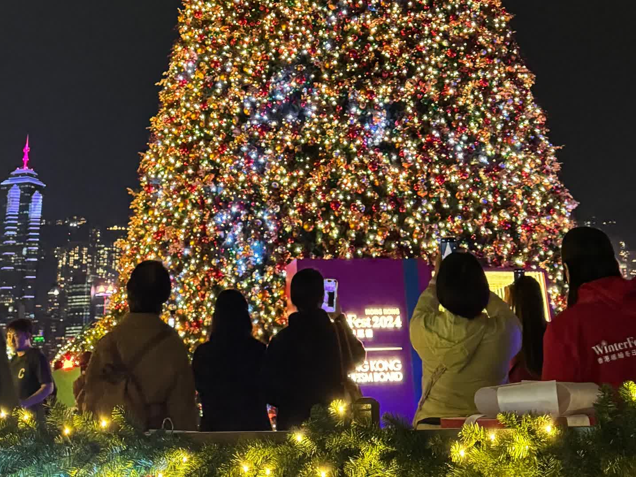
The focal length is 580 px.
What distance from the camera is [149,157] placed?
27.2ft

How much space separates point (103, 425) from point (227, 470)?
0.35 meters

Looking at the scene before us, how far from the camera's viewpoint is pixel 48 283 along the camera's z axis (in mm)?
59656

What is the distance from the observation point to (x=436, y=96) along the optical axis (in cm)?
777

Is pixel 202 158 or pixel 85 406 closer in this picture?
pixel 85 406

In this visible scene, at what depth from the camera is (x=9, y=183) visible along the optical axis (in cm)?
6546

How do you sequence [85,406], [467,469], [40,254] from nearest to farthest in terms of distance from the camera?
[467,469]
[85,406]
[40,254]

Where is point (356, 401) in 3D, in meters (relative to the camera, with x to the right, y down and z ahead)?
(0.10, 0.43, 1.55)

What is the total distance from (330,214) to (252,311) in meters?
1.59

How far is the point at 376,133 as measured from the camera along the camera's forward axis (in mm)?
7678

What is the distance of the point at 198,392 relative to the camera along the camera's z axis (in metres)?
3.41

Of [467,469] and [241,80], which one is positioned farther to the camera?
[241,80]

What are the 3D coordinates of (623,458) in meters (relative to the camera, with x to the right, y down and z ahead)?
(0.57, 0.41, 1.06)

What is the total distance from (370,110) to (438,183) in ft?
4.40

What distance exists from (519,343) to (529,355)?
0.37 feet

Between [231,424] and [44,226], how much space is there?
7072cm

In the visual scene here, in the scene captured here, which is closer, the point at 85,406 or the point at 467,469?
the point at 467,469

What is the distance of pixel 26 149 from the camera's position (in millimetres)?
14691

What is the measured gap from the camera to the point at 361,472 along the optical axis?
3.98ft

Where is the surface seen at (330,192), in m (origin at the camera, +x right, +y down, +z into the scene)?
(0.16, -0.60, 7.52)

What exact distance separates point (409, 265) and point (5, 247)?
222ft

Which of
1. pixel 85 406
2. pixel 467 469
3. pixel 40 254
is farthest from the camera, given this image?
pixel 40 254

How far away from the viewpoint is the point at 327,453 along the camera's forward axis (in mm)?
1274
